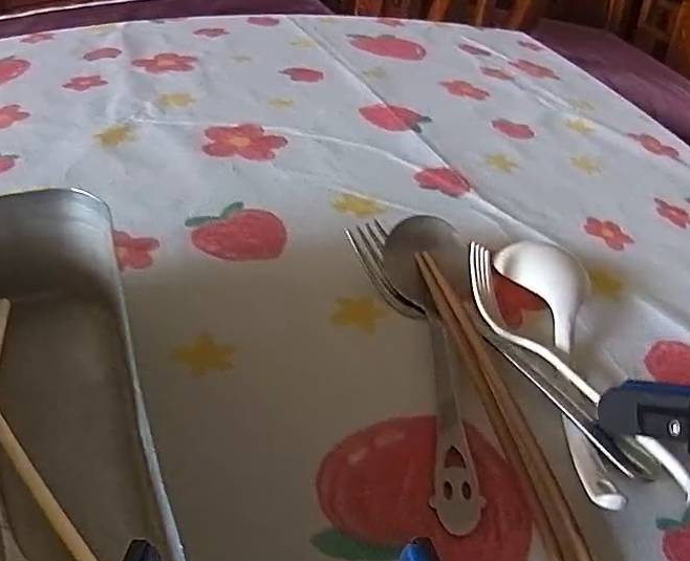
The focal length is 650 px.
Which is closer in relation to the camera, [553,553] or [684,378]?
[553,553]

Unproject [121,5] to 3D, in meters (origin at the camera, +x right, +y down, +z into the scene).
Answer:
(-0.391, -0.521, 1.064)

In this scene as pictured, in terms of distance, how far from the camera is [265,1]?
1113 millimetres

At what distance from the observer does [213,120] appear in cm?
43.4

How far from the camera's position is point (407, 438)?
0.237m

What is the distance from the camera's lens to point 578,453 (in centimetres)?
24.2

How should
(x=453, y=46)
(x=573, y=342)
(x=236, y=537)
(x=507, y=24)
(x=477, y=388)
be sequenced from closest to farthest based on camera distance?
(x=236, y=537), (x=477, y=388), (x=573, y=342), (x=453, y=46), (x=507, y=24)

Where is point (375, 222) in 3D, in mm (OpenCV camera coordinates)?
(17, -32, 352)

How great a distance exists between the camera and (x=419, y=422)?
24.5cm

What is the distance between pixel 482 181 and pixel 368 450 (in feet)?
0.783

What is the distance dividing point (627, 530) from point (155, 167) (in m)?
0.314

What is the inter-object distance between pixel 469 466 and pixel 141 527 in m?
0.119

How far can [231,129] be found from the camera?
42.3 cm

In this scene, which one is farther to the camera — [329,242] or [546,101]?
[546,101]

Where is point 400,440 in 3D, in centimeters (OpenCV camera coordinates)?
(2.1, 6.0, 23.6)

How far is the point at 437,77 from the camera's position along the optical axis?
57.3 cm

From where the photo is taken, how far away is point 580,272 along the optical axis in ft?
1.011

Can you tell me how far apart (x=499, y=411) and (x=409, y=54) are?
46.1 centimetres

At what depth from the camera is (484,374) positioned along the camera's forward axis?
0.848 feet

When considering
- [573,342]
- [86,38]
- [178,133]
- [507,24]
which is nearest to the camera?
[573,342]

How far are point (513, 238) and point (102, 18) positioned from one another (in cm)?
91.9

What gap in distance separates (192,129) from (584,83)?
1.493 ft

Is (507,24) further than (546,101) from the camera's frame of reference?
Yes
